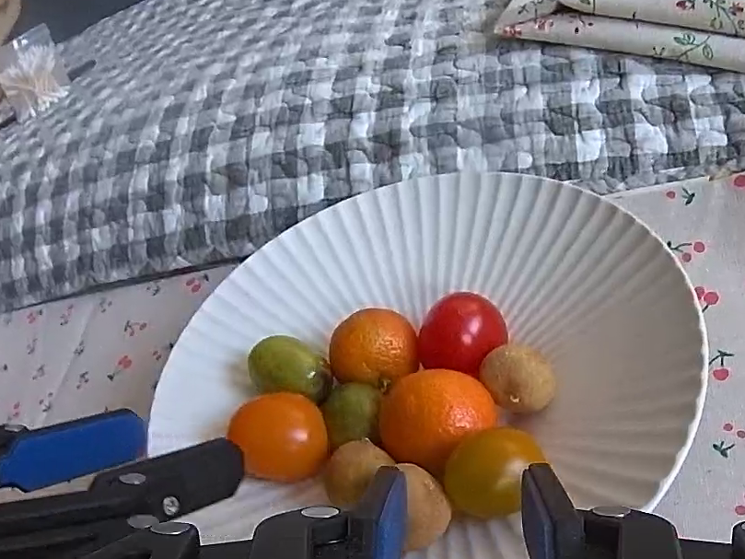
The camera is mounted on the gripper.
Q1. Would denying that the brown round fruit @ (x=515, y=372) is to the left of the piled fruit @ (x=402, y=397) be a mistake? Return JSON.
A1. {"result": "no"}

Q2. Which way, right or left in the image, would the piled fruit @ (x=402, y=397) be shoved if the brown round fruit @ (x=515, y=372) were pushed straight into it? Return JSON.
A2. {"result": "left"}

